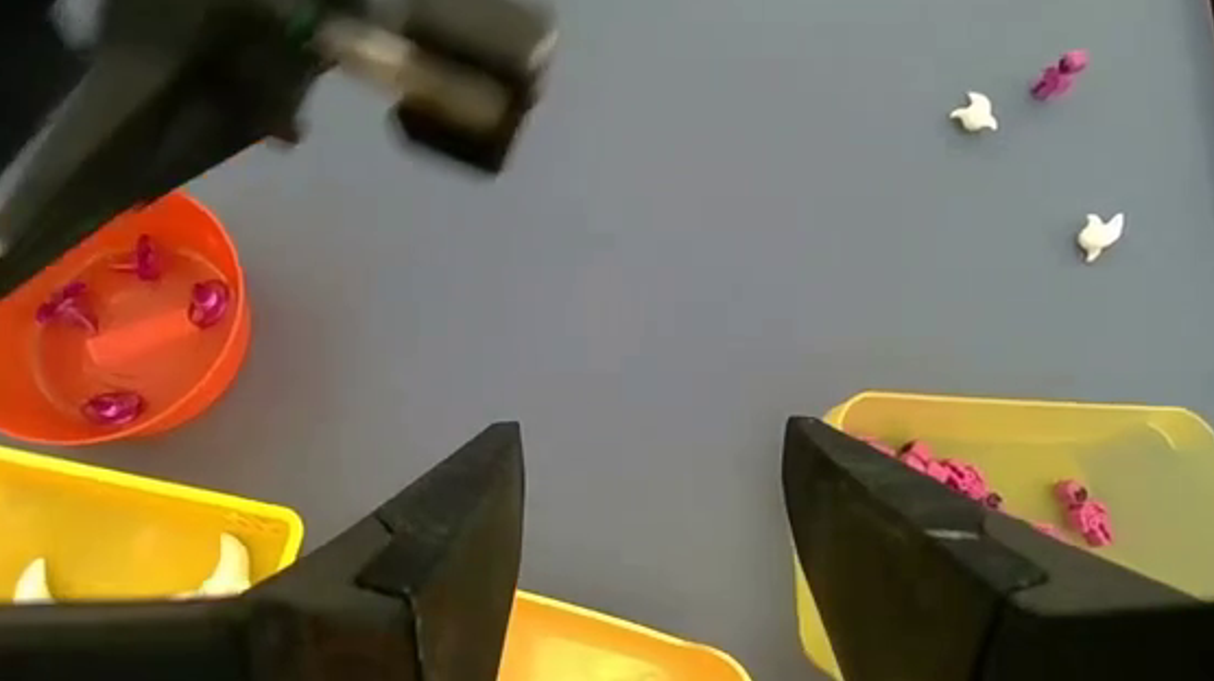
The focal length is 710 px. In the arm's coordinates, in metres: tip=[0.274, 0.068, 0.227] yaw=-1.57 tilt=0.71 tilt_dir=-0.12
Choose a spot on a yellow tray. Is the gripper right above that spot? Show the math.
Yellow tray: pixel (1143, 452)
Where the gripper would land: (553, 554)
Gap right in the picture: about 0.286 m
Gap up in the picture: about 0.048 m
Picture right, in the arm's axes = (cos(yaw), sin(yaw)) = (cos(-1.57), sin(-1.57)) = (0.001, -1.000)
Picture up, in the arm's axes = (-sin(yaw), cos(yaw)) = (1.000, 0.001)
Move = gap right * picture right + gap up * picture up = 0.286 * (0.001, -1.000) + 0.048 * (1.000, 0.001) = (0.048, -0.286) m
Target = tip + move = (0.274, 0.068) + (0.048, -0.286) = (0.322, -0.218) m
Distance to move = sqrt(0.048^2 + (-0.286)^2) = 0.290 m
Lined up (within 0.02 m)? 0.290 >= 0.02, so no
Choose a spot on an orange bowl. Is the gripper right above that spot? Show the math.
Orange bowl: pixel (22, 367)
Where the gripper would land: (553, 554)
Gap right in the picture: about -0.238 m
Gap up in the picture: about 0.075 m
Picture right, in the arm's axes = (cos(yaw), sin(yaw)) = (cos(-1.57), sin(-1.57)) = (0.001, -1.000)
Picture up, in the arm's axes = (-sin(yaw), cos(yaw)) = (1.000, 0.001)
Move = gap right * picture right + gap up * picture up = -0.238 * (0.001, -1.000) + 0.075 * (1.000, 0.001) = (0.075, 0.238) m
Target = tip + move = (0.274, 0.068) + (0.075, 0.238) = (0.349, 0.306) m
Distance to move = sqrt(0.075^2 + 0.238^2) = 0.250 m
Lined up (within 0.02 m)? 0.250 >= 0.02, so no
